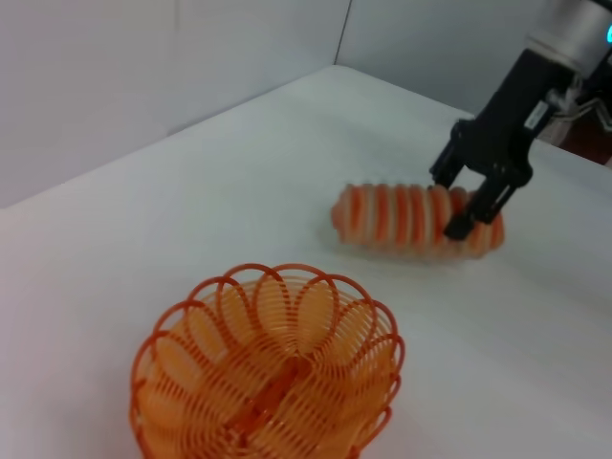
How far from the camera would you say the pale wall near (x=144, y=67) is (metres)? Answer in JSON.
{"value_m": 0.503}
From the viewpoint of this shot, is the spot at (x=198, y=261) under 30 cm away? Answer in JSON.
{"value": false}
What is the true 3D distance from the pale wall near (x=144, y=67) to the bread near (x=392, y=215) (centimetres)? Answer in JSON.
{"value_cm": 24.8}
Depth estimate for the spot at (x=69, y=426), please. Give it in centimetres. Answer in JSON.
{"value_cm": 31.2}
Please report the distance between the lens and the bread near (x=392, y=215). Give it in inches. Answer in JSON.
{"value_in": 17.4}
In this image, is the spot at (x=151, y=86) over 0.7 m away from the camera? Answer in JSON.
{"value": false}
